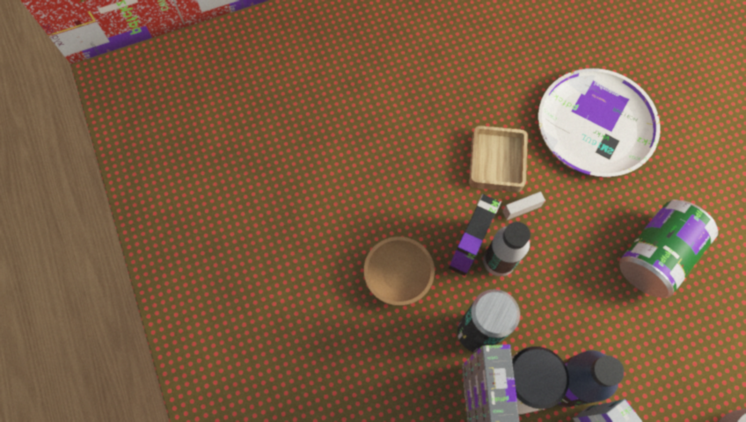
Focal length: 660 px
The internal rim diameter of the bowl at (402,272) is 3 inches.
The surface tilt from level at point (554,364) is 1°.
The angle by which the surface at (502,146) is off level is 0°.
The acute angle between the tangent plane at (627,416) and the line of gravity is 90°.
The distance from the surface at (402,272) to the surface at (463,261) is 4 inches.
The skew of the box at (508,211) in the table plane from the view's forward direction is 68°.
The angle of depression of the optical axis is 70°.
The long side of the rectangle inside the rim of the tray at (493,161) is 3 inches.
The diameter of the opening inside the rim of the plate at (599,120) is 6 inches.
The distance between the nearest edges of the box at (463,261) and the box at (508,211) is 1 inch.
